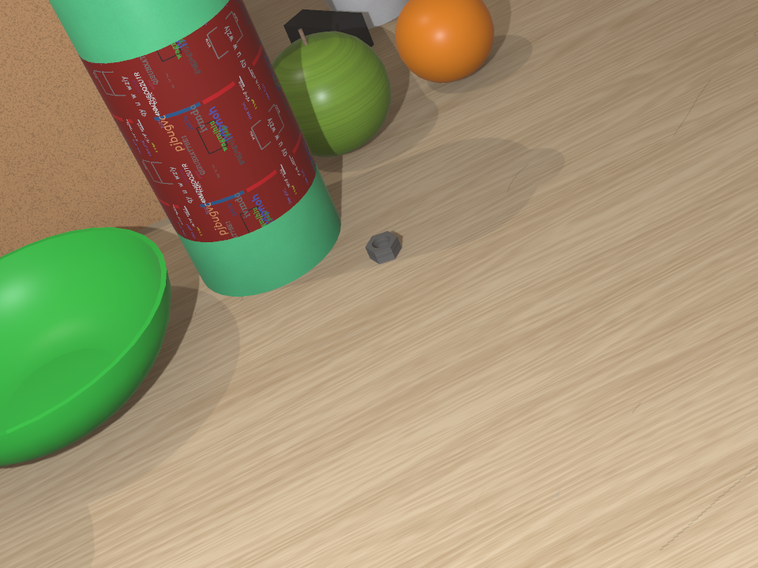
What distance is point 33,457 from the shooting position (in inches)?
24.50

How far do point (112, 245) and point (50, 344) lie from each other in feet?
0.226

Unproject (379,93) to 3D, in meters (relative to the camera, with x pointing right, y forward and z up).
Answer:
(0.000, 0.757, 0.114)

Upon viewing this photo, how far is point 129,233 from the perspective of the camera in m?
0.701

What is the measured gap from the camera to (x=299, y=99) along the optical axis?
74.4 centimetres

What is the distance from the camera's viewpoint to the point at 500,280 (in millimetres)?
640

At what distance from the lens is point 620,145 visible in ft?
2.282

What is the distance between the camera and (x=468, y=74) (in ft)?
2.622

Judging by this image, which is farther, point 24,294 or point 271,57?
point 271,57

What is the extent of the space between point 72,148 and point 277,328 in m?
0.192

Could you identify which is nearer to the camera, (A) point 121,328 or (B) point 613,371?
(B) point 613,371

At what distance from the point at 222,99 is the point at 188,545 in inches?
8.71

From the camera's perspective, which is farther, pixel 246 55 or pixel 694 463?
pixel 246 55

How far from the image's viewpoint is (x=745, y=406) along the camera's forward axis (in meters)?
0.521

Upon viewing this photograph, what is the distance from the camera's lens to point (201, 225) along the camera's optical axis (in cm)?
67.8

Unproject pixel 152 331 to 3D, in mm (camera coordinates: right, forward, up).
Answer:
(-113, 629, -24)

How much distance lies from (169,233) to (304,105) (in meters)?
0.122
